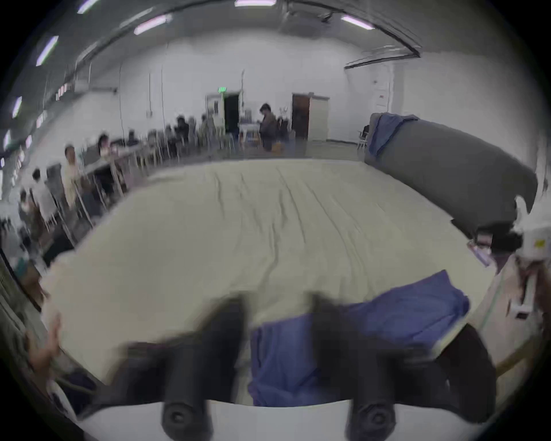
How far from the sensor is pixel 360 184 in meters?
0.877

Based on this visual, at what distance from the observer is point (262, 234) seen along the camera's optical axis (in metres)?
0.502

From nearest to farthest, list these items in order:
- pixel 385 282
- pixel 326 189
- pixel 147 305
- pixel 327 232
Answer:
pixel 147 305, pixel 385 282, pixel 327 232, pixel 326 189

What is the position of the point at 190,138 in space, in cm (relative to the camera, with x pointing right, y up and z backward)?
(-237.1, 229.9, -377.1)

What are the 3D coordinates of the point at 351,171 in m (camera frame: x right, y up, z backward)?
(0.561, 0.363, -1.090)

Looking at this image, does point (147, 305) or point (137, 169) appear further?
point (137, 169)

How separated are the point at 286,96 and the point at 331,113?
216.3 centimetres

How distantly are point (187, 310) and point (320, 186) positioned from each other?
783 mm

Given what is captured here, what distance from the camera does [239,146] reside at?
13.398ft

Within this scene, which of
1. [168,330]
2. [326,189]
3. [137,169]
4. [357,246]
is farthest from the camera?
[137,169]

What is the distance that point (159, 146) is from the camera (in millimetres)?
3780

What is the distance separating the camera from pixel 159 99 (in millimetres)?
4396

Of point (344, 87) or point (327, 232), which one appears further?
point (344, 87)

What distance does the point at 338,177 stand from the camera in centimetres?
95.9

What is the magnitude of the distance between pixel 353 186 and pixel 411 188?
0.515m

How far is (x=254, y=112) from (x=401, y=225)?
6.895 metres

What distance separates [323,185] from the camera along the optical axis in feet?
2.732

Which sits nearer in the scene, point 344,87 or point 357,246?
point 357,246

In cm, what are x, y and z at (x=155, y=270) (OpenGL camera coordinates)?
(-33.8, -13.8, -36.7)

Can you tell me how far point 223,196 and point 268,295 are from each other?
1.698 feet

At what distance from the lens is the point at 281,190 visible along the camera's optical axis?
2.511 feet

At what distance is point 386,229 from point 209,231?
0.628m

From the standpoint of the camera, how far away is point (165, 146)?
3890 millimetres
